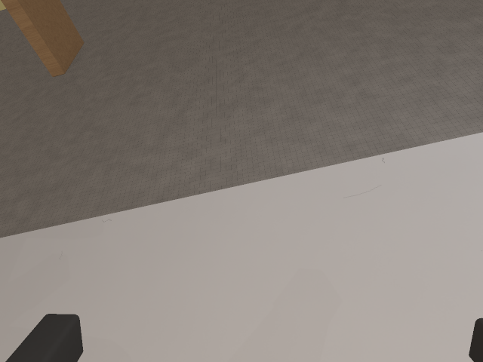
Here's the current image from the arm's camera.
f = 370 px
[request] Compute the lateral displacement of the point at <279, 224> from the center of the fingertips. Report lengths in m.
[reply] 0.011 m right, approximately.
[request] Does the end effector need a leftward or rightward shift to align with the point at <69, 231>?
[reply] The answer is left.
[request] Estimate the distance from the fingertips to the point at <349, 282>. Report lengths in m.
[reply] Approximately 0.079 m.
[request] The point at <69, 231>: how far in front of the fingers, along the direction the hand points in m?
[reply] Still 0.138 m.
